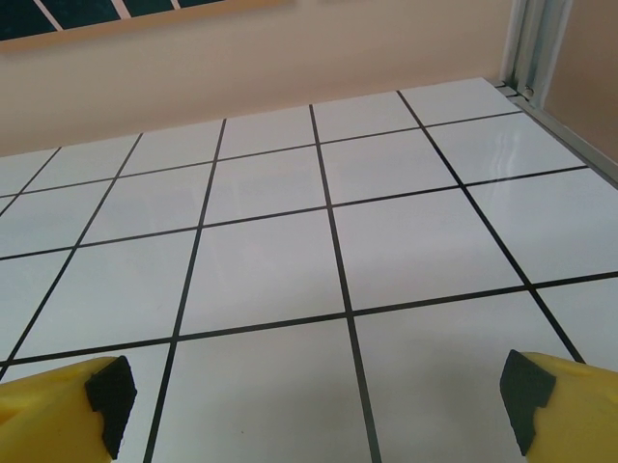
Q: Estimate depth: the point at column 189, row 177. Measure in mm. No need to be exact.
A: 350
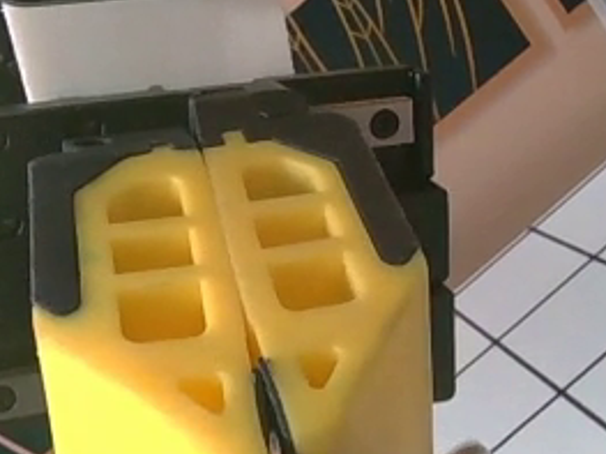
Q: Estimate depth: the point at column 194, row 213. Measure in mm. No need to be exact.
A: 125
